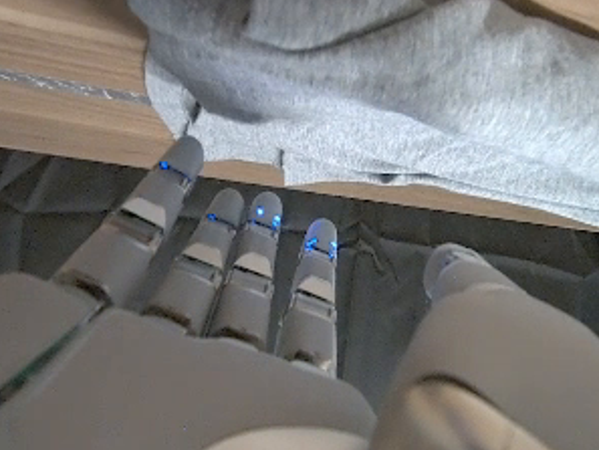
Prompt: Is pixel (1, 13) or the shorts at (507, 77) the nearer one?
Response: Looks like the shorts at (507, 77).

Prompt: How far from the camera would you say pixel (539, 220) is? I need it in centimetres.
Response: 67.2 cm, roughly.

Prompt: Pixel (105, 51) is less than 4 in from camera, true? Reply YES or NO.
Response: NO

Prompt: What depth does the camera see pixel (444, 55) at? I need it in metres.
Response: Maybe 0.124 m.

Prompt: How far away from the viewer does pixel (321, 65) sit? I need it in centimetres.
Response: 12.2 cm from the camera.

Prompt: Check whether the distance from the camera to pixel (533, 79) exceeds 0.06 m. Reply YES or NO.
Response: YES

